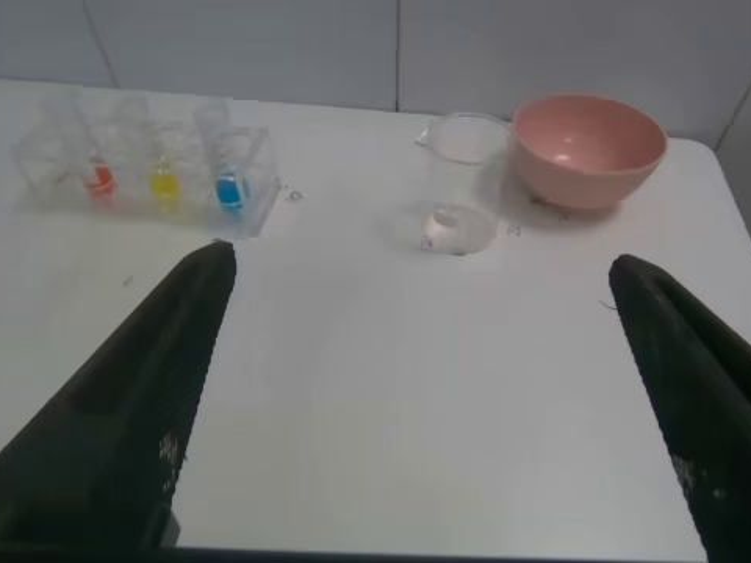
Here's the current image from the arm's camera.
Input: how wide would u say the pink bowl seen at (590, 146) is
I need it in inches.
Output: 5.7in
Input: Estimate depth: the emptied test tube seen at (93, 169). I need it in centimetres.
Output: 50.6cm
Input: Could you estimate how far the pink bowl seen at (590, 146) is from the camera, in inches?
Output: 22.0in
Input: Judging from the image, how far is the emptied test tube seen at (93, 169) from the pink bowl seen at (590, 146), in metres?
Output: 0.524m
